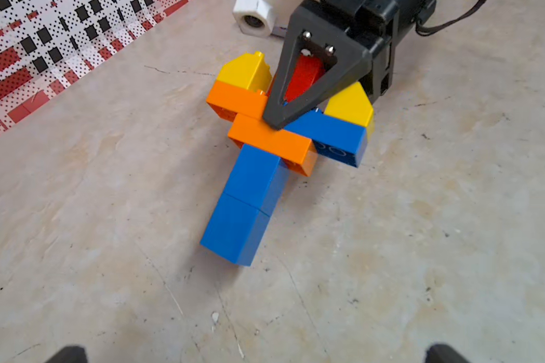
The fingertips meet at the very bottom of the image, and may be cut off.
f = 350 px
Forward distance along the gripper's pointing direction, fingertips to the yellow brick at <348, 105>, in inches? About 6.8 inches along the axis.
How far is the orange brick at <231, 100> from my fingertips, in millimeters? I'd put it at 205 millimeters.
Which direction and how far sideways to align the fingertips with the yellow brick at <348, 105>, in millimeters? Probably 67 millimeters to the right.
